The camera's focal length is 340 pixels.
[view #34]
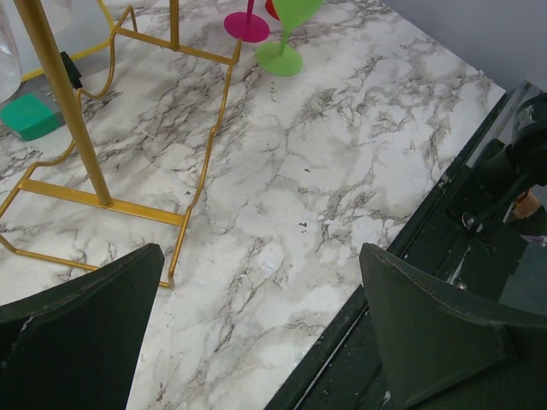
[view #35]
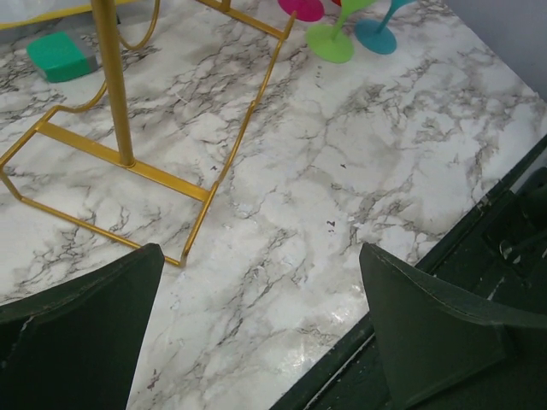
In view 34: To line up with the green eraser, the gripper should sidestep left.
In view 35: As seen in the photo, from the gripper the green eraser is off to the left.
